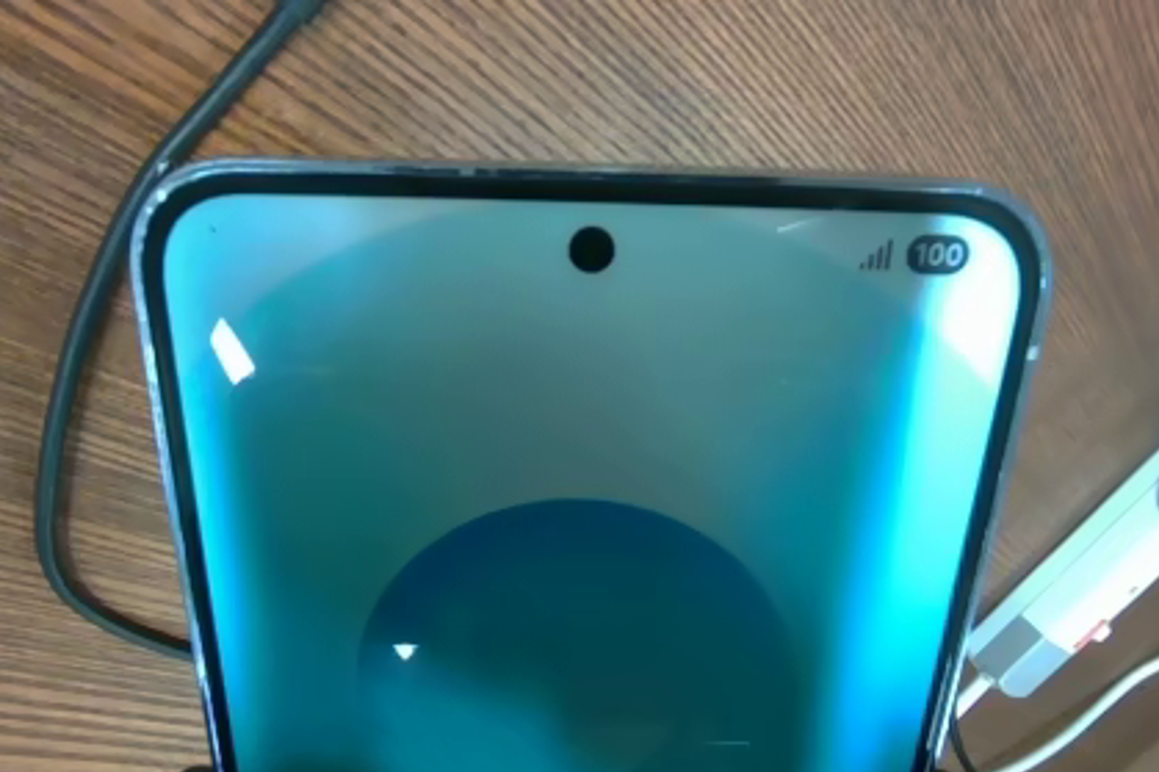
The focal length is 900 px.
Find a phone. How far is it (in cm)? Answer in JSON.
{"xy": [587, 413], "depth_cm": 7.1}
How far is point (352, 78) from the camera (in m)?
0.15
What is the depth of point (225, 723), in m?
0.08
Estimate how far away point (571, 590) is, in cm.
7.7
